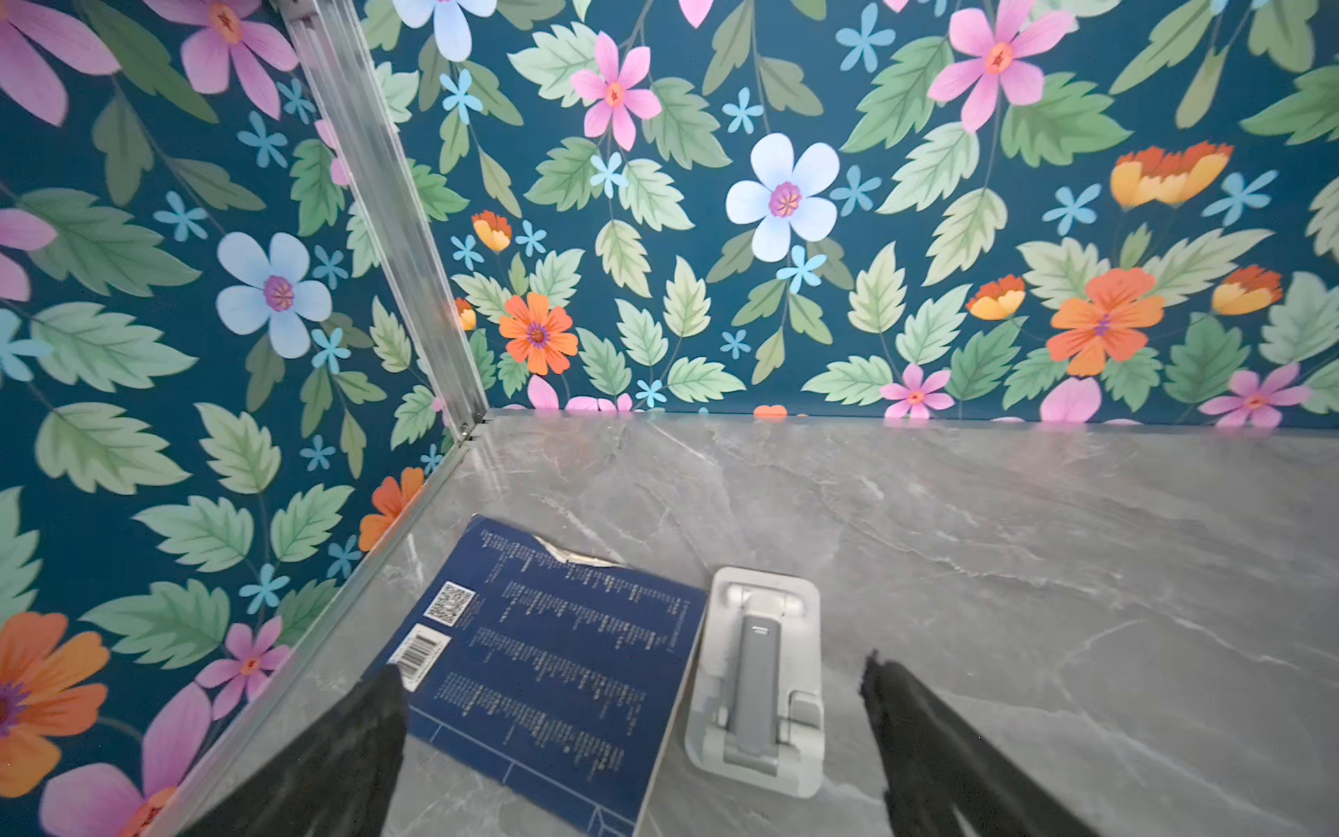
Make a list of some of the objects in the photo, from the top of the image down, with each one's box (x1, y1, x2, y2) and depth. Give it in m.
- dark blue box: [372, 516, 708, 837], 0.267 m
- white gray phone stand: [685, 567, 824, 798], 0.227 m

